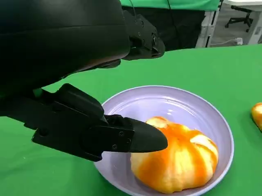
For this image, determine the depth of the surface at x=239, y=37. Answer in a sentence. From where the picture was taken, the surface at x=239, y=37 is about 200.3 centimeters away.
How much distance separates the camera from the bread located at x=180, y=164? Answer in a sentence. In this image, the depth of the bread located at x=180, y=164 is roughly 15.9 centimeters.
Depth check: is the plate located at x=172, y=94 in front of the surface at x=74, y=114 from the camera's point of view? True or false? false
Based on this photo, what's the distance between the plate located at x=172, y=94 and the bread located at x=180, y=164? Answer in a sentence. The direct distance between the plate located at x=172, y=94 and the bread located at x=180, y=164 works out to 15.5 centimeters.
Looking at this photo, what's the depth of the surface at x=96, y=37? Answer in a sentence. Looking through the camera, the surface at x=96, y=37 is about 6.8 centimeters away.
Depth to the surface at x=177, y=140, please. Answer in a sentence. The camera's distance to the surface at x=177, y=140 comes out to 17.8 centimeters.
